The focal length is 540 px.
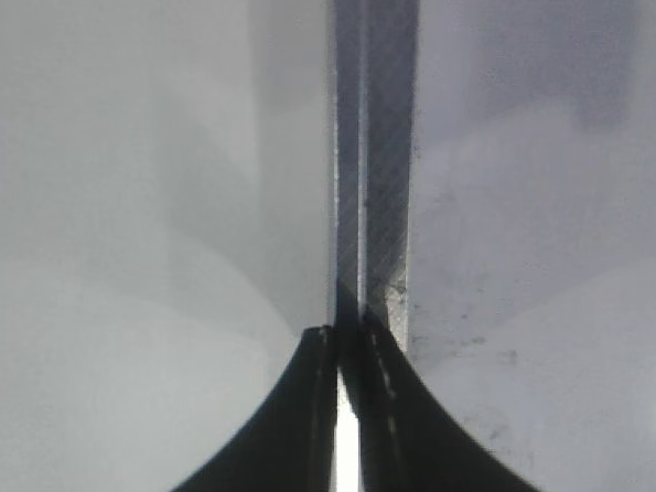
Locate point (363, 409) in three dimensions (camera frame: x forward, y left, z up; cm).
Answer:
(10.1, -0.7, -3.0)

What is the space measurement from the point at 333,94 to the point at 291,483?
0.243 ft

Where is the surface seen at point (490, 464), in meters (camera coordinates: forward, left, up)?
(0.071, -0.021, -0.028)

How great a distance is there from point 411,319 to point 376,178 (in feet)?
0.12

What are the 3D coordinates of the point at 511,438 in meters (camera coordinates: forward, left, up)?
(0.138, -0.046, -0.048)

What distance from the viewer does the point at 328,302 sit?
0.13 metres

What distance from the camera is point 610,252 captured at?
0.12m

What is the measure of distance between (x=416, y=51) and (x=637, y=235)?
6.6 centimetres

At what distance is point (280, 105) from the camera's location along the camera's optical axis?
0.379 ft

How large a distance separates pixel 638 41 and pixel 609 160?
0.080 feet

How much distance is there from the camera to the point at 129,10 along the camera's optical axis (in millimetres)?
108

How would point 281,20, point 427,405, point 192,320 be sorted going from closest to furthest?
point 427,405 < point 281,20 < point 192,320

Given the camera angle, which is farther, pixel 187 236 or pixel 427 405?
pixel 187 236

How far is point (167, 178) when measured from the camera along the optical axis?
119 millimetres

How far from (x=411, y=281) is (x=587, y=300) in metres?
0.04

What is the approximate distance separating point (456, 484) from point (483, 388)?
0.07 metres

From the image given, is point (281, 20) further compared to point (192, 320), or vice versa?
point (192, 320)

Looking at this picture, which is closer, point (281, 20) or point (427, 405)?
point (427, 405)

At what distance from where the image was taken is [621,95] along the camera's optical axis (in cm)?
11.2

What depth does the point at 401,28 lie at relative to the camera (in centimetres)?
10.3

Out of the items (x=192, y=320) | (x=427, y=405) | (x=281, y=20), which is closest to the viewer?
(x=427, y=405)

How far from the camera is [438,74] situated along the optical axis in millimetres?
109

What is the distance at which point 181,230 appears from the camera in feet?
0.40
